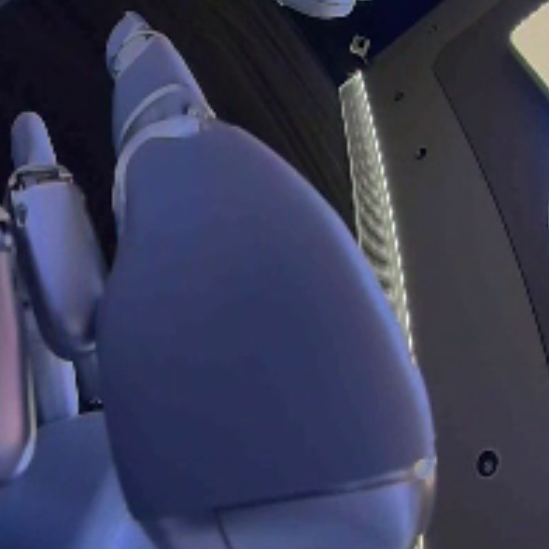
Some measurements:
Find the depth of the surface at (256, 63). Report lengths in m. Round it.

1.76 m.

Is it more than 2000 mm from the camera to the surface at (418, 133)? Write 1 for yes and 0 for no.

1

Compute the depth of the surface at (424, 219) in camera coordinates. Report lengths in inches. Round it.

89 in.

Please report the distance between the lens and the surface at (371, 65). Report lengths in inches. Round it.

125 in.

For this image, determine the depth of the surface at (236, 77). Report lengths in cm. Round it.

154 cm.

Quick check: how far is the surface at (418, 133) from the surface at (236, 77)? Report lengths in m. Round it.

1.57 m.

